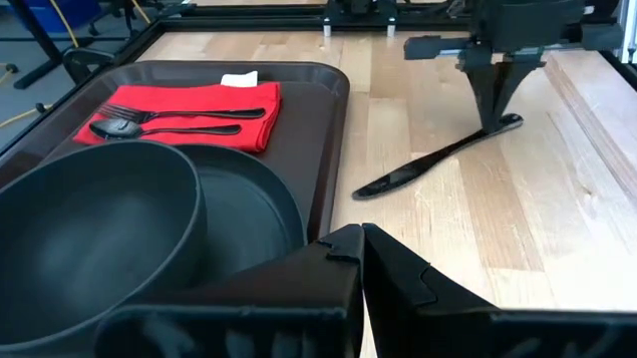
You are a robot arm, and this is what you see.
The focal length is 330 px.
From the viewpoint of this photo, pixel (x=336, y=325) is 34 mm away.
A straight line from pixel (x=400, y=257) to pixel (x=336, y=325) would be 48 mm long.
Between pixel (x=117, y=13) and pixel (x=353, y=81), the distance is 3425 mm.
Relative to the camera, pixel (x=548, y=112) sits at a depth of 381 mm.
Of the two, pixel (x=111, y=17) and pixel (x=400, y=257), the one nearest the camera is pixel (x=400, y=257).
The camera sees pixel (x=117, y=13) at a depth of 2965 mm.
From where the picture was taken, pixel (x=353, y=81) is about 450 mm away.
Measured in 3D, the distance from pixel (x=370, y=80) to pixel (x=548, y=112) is 219 mm.
